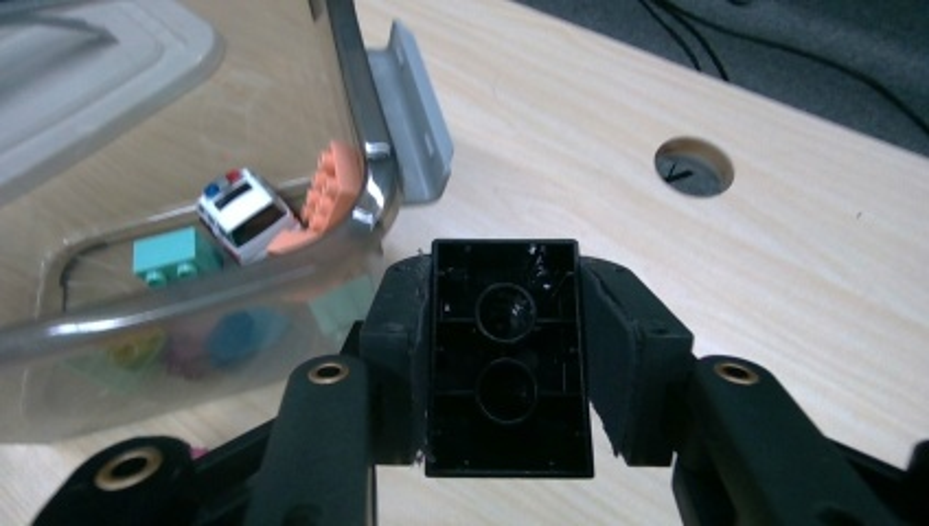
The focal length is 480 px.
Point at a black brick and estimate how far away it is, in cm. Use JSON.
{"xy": [507, 356], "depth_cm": 9.8}
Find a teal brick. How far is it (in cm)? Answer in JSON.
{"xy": [176, 255], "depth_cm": 24.3}
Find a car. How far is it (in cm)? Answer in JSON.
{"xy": [244, 211], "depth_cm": 24.5}
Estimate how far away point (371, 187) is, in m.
0.143
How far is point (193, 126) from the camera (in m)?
0.335
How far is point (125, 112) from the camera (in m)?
0.330
